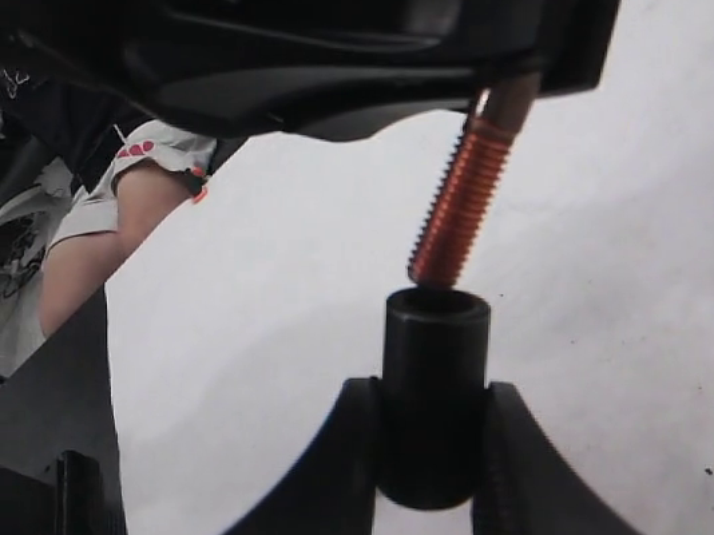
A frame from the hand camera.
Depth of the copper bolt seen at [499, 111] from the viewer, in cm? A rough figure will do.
10

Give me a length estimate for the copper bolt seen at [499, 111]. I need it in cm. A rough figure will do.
4

